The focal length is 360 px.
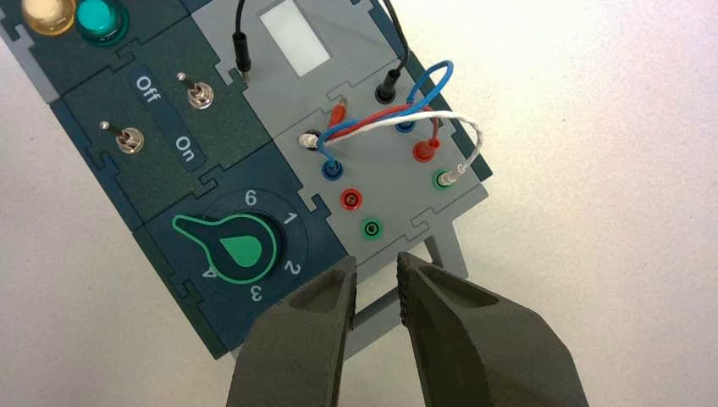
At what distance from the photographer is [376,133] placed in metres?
0.237

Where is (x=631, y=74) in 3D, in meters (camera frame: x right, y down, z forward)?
(0.253, -0.120, 0.325)

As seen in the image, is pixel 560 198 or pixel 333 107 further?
pixel 560 198

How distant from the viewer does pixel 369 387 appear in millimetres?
316

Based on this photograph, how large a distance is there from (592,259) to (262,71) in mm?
319

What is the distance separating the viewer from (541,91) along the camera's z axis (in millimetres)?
323

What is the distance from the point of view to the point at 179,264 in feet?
0.761

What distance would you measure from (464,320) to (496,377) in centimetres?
1.4

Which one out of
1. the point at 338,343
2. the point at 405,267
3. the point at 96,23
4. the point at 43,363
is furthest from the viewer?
the point at 43,363

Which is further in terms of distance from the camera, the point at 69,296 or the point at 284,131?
the point at 69,296

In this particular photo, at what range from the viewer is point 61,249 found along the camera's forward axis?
0.314m

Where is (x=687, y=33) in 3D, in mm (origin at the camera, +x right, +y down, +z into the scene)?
(305, -157, 327)

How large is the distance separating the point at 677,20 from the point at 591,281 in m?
0.250

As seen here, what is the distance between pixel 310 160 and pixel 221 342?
131mm

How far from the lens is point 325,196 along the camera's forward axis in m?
0.235

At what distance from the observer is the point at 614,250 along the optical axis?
1.055 feet

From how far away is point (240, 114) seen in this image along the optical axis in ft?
0.771
